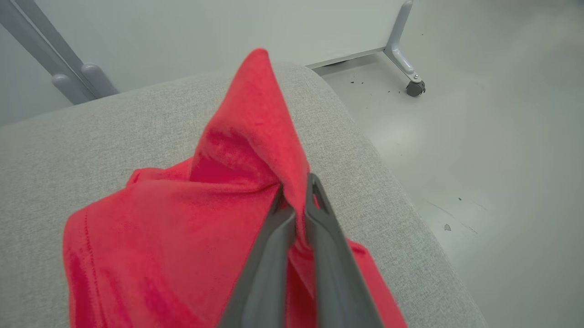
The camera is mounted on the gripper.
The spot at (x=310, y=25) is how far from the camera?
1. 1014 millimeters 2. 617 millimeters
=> 2
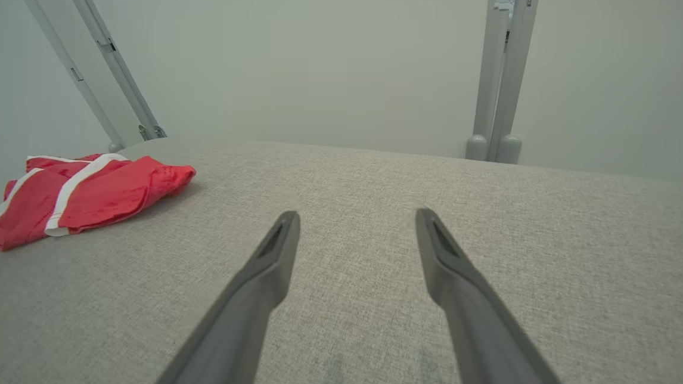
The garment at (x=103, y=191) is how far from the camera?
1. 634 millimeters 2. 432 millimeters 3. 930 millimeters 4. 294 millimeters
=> 4
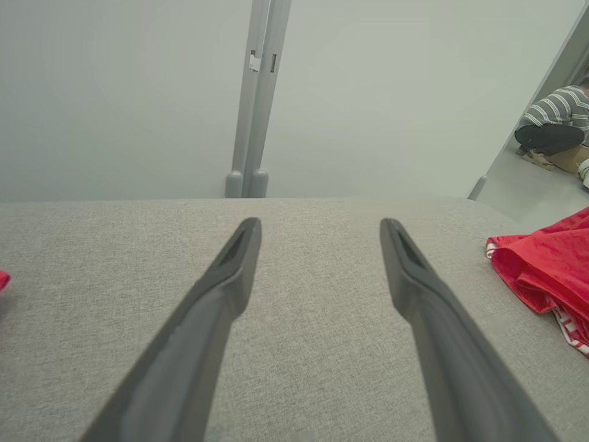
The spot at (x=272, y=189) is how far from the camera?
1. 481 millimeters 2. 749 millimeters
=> 2
